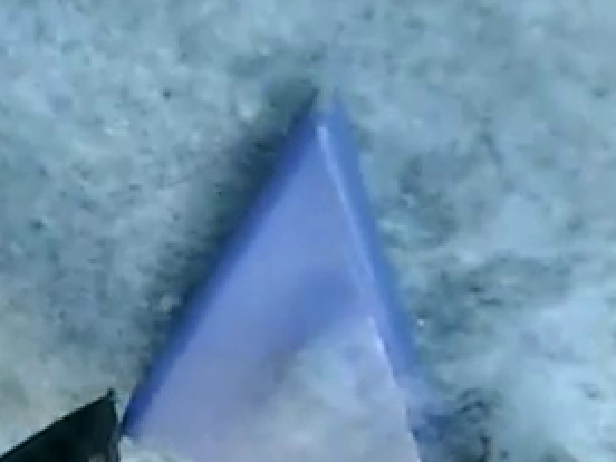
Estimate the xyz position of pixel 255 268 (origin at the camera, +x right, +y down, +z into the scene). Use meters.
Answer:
(-0.005, 0.004, 0.103)

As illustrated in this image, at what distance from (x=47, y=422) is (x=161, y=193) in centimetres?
3.6

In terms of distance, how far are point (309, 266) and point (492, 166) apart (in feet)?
0.065

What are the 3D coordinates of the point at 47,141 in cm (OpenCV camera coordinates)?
(-2.5, -0.9, 9.6)

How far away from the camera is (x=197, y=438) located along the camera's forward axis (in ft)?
0.381

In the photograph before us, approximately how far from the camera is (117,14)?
0.090 metres

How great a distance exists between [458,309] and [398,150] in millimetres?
18

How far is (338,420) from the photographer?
0.373 feet

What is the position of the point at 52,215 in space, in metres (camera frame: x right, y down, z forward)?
(-0.026, -0.002, 0.100)

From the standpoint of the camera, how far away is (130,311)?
106mm

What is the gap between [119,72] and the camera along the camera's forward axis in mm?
92

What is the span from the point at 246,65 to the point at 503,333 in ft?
0.123

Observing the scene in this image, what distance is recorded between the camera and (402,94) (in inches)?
3.66

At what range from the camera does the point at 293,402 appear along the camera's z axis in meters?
0.113

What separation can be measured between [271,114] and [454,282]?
0.025 metres

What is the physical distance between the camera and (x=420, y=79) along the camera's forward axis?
0.092 meters

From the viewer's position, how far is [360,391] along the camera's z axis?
0.111 meters
